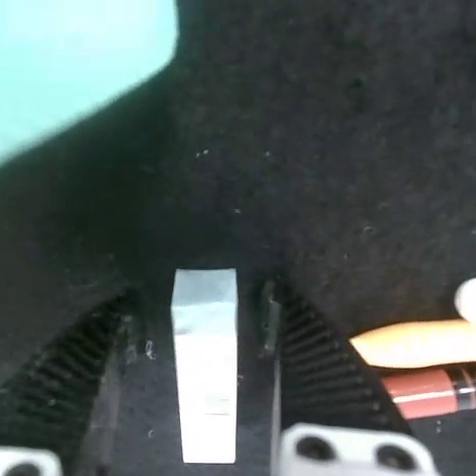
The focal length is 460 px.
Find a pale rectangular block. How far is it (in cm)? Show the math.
Position in the image: (205, 378)
Edges: (176, 365), (236, 365)
Apparent size = 236 - 176 = 60 px
True size ≈ 1.5 cm
Distance from the camera = focal length × true size / apparent size = 460 × 1.5 / 60 = 11.5 cm
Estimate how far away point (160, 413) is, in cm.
15.2
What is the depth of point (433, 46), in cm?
9.1
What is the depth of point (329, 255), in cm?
11.6
